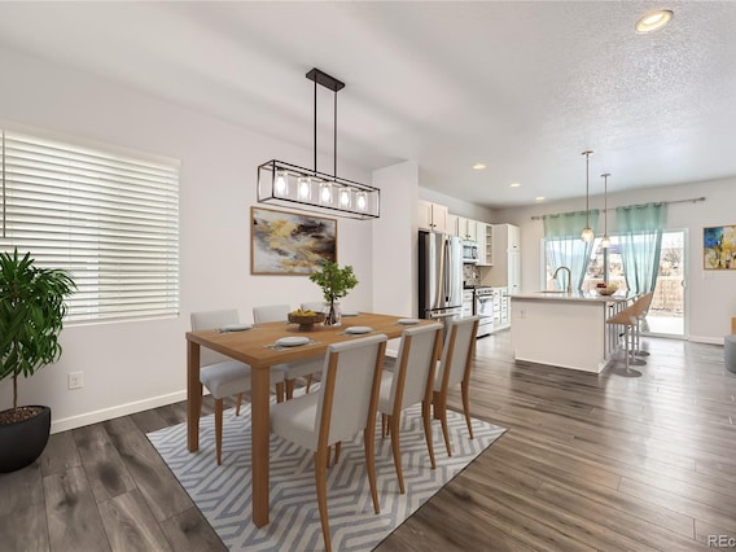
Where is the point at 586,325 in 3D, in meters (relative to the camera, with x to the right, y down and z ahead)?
(2.57, 0.59, 3.91)

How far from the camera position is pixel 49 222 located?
256cm

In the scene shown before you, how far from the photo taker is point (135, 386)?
294cm

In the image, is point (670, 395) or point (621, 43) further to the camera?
point (670, 395)

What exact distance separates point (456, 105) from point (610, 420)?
2.92 meters

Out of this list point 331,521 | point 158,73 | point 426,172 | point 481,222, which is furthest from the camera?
point 481,222

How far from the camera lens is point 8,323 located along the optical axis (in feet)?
6.76

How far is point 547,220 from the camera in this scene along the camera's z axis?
22.8 feet

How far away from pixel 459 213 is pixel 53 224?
6.08 meters

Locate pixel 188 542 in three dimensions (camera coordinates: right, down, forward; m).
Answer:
(-0.79, 1.18, 1.53)

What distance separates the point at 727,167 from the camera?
470cm

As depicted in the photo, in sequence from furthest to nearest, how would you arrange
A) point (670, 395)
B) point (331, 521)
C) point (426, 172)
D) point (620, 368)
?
point (426, 172)
point (620, 368)
point (670, 395)
point (331, 521)

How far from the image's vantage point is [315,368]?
2745mm

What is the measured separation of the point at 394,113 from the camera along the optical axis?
318 centimetres

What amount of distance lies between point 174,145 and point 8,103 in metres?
1.02

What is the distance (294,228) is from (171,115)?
5.13 ft

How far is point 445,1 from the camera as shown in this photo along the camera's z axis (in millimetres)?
1847

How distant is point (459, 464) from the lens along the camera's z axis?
2.08 meters

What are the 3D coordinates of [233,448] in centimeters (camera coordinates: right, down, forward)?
(-91, 118, 234)

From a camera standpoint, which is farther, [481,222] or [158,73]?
[481,222]

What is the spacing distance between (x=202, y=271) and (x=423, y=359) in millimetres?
2378

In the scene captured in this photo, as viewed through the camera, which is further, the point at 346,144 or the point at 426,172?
the point at 426,172

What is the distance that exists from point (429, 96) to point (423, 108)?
207 millimetres
